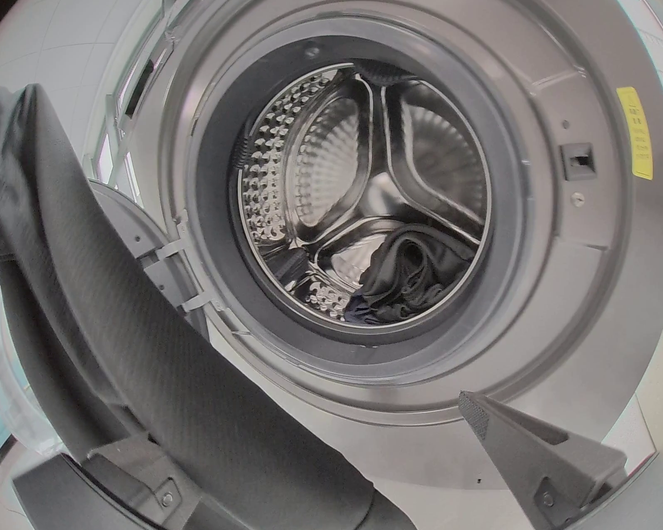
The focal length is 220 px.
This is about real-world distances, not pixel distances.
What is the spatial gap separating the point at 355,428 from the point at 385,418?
2.53 inches

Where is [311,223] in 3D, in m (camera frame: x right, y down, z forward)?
(-0.048, -0.100, 0.525)

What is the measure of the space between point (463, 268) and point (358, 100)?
374 millimetres

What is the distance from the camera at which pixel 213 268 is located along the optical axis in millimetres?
255

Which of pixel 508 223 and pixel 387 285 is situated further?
pixel 387 285

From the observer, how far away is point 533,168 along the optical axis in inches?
3.29

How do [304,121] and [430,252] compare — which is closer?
[430,252]

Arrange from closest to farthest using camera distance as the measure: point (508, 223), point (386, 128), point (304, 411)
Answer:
point (508, 223), point (304, 411), point (386, 128)

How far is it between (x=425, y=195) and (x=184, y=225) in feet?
1.256

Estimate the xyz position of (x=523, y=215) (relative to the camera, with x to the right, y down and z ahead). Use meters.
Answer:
(0.107, -0.031, 0.094)

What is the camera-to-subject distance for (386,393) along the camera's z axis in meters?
0.193

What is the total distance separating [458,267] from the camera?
0.664 feet

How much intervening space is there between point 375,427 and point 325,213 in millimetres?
422

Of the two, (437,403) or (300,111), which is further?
(300,111)

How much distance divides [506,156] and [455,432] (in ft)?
0.829

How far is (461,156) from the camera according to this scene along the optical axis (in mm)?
317

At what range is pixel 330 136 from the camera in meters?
0.426

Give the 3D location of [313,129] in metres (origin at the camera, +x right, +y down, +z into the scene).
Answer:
(-0.045, -0.300, 0.441)

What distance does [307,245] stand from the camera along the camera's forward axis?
546 millimetres

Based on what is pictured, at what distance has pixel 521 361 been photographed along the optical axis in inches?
4.59

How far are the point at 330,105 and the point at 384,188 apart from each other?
0.703 ft

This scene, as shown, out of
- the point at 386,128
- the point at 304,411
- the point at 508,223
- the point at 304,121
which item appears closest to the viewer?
the point at 508,223

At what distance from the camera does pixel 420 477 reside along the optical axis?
23.5 centimetres
